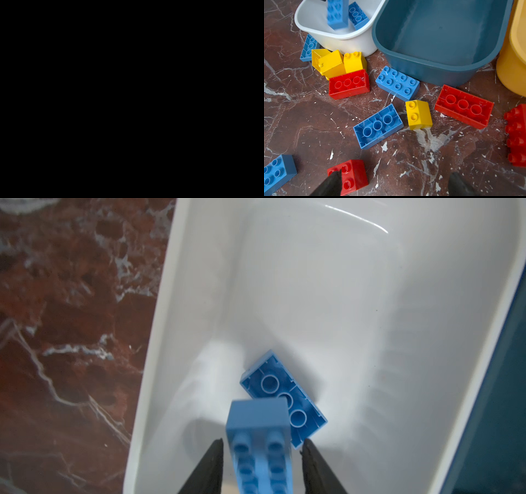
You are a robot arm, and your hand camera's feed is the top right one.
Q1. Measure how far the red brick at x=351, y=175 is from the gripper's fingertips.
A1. 0.084 m.

